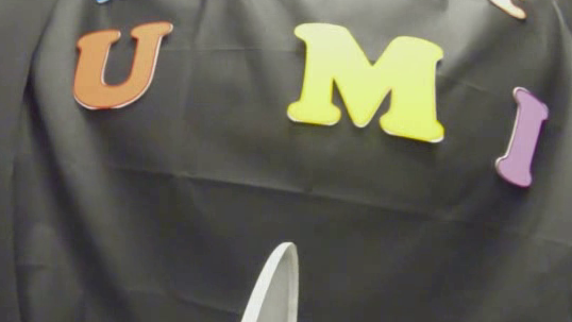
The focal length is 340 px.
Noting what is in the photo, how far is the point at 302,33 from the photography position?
0.89 m

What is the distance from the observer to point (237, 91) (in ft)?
2.97

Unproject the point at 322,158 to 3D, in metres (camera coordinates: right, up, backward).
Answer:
(0.092, 0.012, -0.866)

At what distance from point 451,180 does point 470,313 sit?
0.44m

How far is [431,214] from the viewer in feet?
2.73

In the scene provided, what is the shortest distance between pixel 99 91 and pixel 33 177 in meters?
0.37

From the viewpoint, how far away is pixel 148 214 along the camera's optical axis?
90.7 cm

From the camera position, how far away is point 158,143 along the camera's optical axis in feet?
2.99

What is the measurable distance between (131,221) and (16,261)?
1.417 feet

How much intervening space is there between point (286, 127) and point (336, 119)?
128 mm

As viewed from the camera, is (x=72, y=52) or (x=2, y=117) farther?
(x=72, y=52)

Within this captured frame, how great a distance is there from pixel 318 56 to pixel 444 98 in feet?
1.15

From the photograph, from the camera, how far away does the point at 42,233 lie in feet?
2.85

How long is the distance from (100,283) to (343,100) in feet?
3.09

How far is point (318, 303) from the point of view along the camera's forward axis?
0.84 meters

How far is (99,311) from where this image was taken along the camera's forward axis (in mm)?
887

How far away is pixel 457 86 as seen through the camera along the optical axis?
83.6 centimetres

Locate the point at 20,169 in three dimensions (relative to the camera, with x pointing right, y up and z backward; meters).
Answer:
(-0.812, 0.033, -0.844)

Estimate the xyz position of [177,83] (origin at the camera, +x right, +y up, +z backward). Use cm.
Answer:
(-29.1, 26.6, -91.9)
